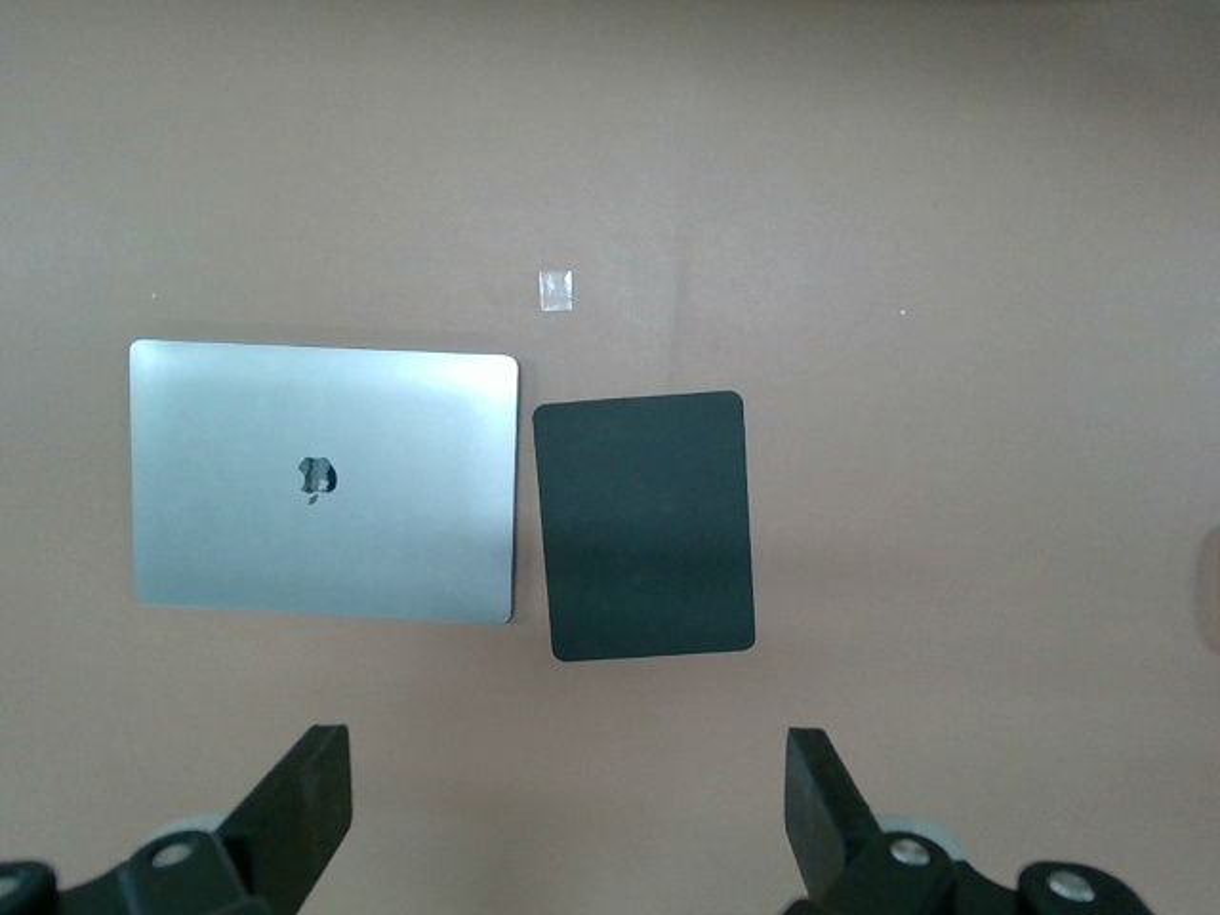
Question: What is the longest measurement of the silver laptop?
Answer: The span of the silver laptop along its longest direction is 30.5 cm.

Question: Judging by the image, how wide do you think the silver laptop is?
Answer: The width of the silver laptop is 20.8 cm.

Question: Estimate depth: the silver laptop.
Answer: The camera is separated from the silver laptop by 57.8 cm.

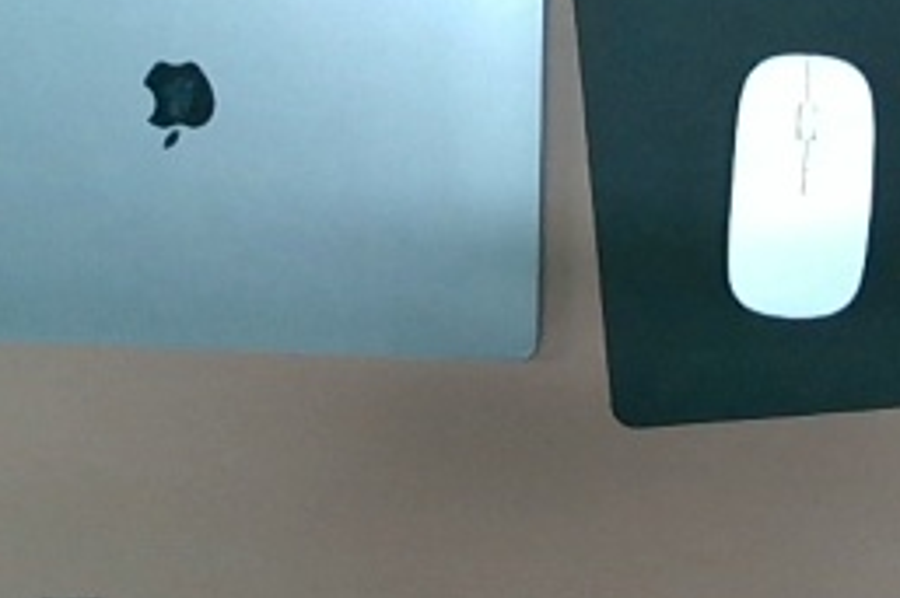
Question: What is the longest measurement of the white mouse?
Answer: The span of the white mouse along its longest direction is 11.3 cm.

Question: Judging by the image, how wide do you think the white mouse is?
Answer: The width of the white mouse is 5.8 cm.

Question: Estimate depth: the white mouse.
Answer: The camera is separated from the white mouse by 58.5 cm.

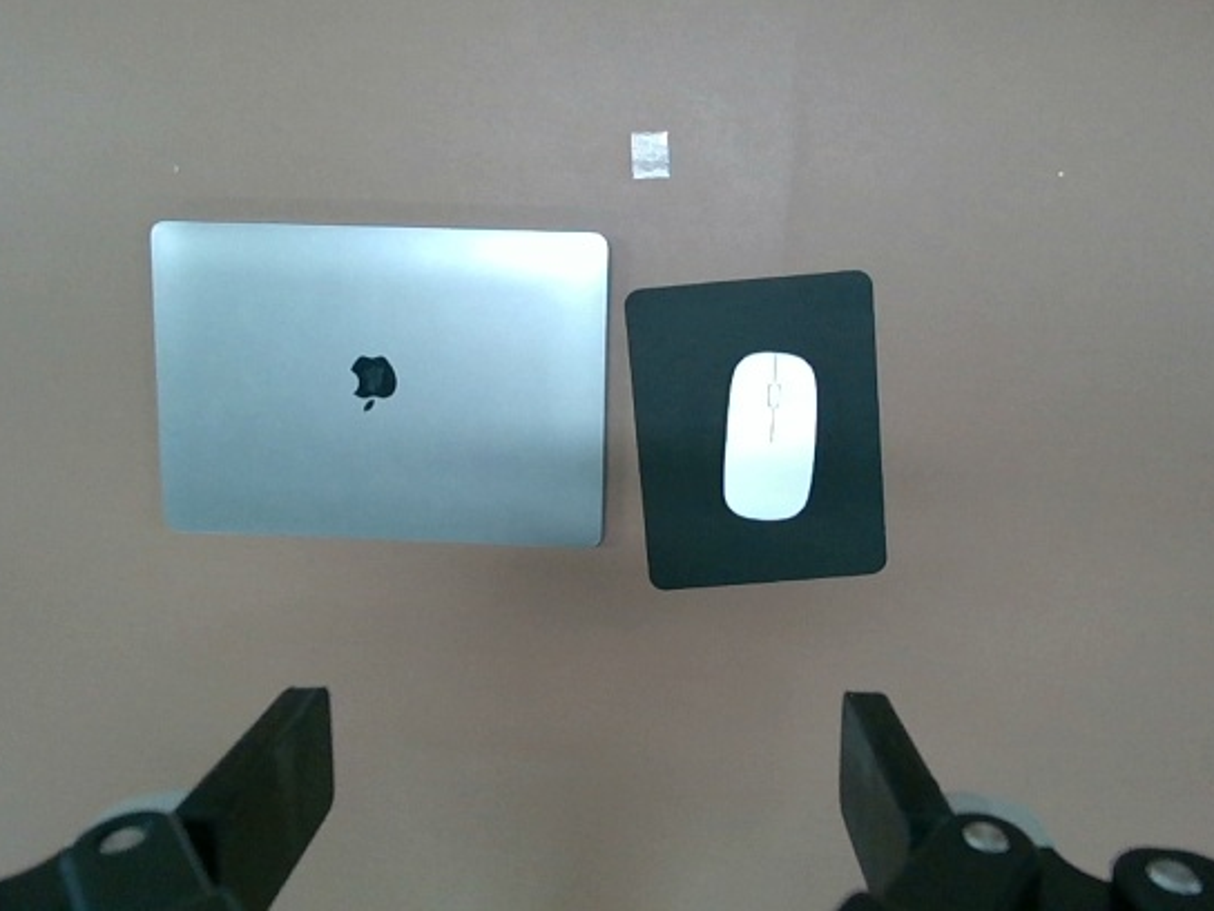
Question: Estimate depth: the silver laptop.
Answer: The camera is separated from the silver laptop by 57.9 cm.

